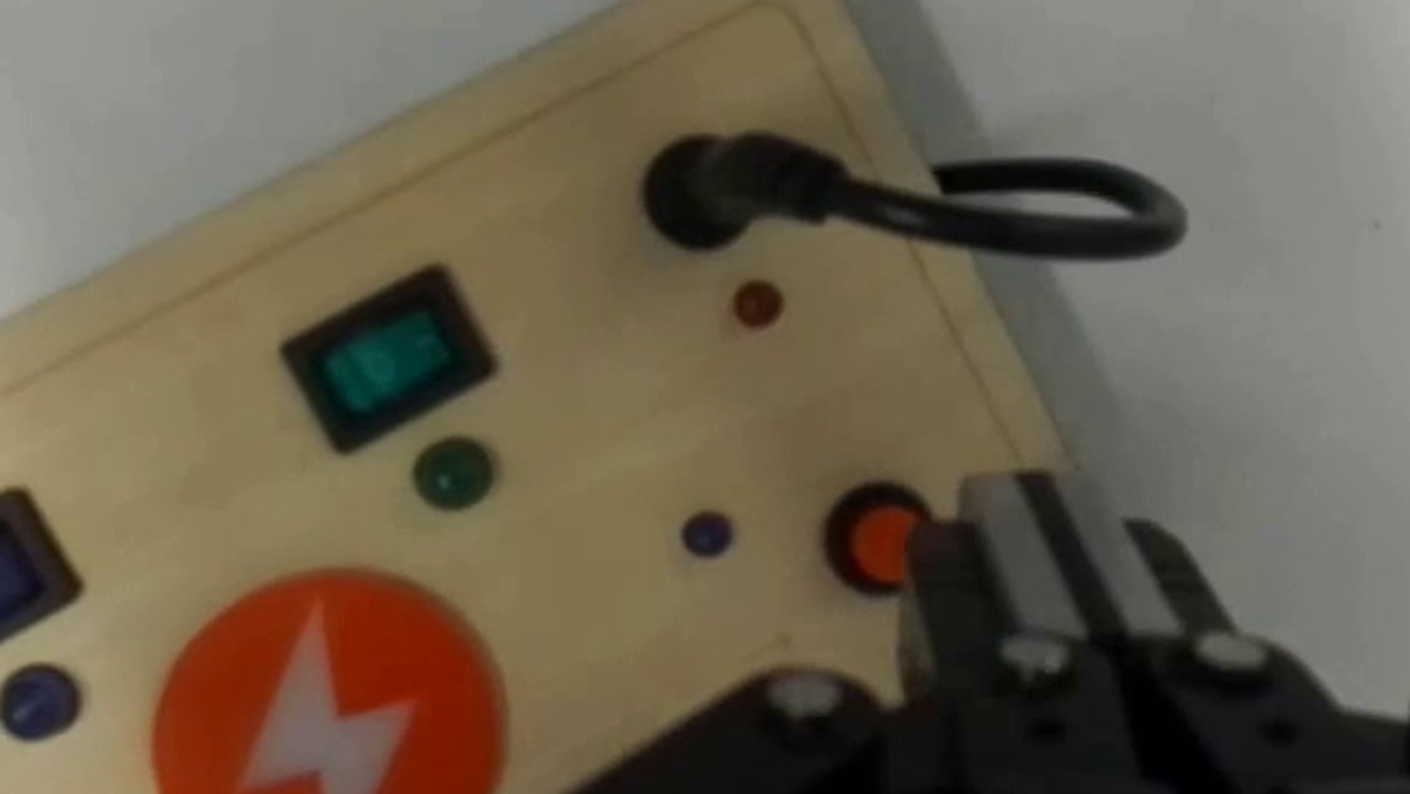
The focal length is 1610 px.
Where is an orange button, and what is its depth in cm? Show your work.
Location: (333, 700)
Edge pixels: (152, 740), (502, 740)
Apparent size = 502 - 152 = 350 px
True size ≈ 4.0 cm
Depth = focal length * true size / apparent size = 1610 * 4.0 / 350 = 18.4 cm
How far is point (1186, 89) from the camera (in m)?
0.235
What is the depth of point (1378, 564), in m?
0.244
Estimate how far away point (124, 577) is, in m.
0.185
